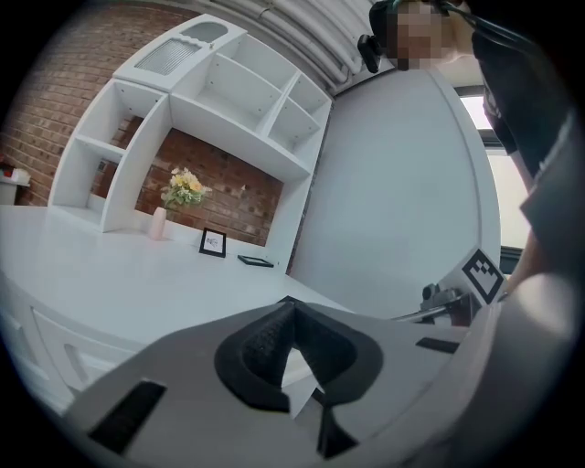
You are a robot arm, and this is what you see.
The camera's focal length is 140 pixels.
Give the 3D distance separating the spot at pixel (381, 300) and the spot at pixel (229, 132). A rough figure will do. 39 in
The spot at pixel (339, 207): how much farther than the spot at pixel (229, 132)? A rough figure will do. 16 in
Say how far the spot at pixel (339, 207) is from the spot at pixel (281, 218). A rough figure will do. 15 in
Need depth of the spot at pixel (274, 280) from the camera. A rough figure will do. 19 in
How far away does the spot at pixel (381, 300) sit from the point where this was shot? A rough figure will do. 21 in
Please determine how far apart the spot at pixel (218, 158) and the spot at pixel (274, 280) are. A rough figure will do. 27 in
